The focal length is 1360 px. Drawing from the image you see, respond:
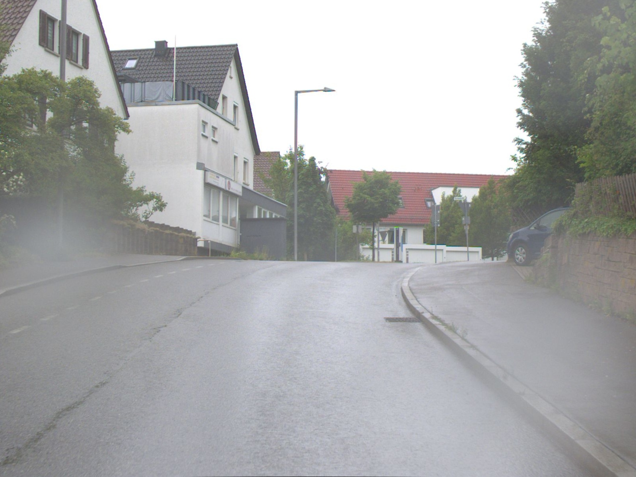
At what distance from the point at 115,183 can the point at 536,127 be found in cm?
1274

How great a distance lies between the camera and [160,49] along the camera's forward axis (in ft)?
232

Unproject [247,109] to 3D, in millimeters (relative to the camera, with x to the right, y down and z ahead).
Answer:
(-3676, -6682, 71200)

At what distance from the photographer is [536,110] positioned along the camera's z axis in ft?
132

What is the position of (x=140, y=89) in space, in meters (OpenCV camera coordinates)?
(-8.04, -6.70, 61.52)

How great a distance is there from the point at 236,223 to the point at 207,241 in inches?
460

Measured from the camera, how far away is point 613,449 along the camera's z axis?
8501mm

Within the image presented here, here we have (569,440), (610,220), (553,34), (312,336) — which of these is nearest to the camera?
(569,440)

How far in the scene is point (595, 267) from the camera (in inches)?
816

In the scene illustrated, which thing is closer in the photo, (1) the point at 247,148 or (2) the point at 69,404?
(2) the point at 69,404

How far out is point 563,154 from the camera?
37968mm

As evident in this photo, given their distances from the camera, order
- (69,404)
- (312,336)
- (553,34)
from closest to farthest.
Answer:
1. (69,404)
2. (312,336)
3. (553,34)

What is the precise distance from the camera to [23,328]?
17196 millimetres

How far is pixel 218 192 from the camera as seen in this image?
6005 cm

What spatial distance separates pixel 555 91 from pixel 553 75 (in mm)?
3485

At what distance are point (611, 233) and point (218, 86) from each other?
50.0 m

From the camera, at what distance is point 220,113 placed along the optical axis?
6120cm

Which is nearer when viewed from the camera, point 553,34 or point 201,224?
point 553,34

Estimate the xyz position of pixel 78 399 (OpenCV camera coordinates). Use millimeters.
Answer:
(-1935, 1293, 10995)

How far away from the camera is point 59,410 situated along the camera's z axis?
10.4 m

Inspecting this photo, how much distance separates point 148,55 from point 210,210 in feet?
46.8

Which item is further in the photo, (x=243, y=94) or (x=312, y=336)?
(x=243, y=94)

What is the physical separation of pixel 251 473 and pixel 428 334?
32.6 feet
